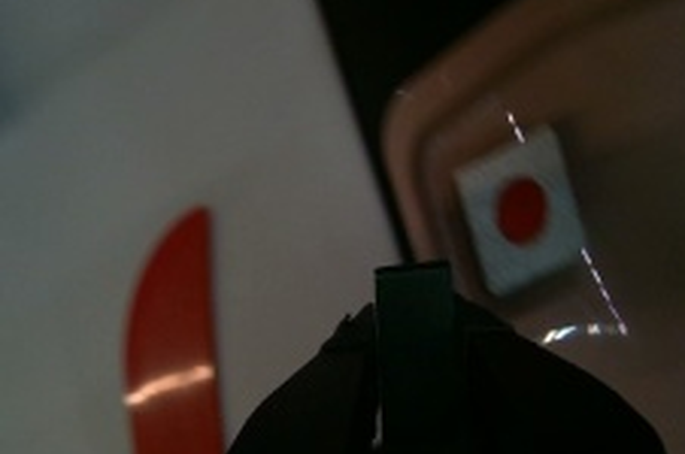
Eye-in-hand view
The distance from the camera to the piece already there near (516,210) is 7 inches.
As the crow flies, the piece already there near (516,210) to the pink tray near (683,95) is 3 inches.
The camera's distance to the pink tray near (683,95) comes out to 7 inches.
